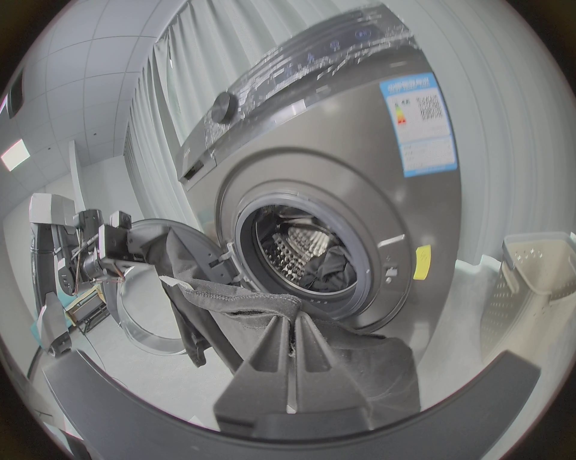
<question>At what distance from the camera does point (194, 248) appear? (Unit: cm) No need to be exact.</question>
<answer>The camera sees point (194, 248) at a depth of 36 centimeters.</answer>
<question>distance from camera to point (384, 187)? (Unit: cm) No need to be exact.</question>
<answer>In this image, the depth of point (384, 187) is roughly 17 centimeters.</answer>
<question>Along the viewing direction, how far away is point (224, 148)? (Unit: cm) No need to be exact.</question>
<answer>The distance from the camera to point (224, 148) is 26 centimeters.</answer>
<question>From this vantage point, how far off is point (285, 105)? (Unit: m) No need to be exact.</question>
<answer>Point (285, 105) appears at a camera distance of 0.18 meters.</answer>
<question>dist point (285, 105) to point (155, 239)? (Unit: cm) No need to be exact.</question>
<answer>The actual distance between point (285, 105) and point (155, 239) is close to 42 centimeters.</answer>
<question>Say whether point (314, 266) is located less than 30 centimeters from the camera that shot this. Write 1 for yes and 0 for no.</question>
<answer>0</answer>
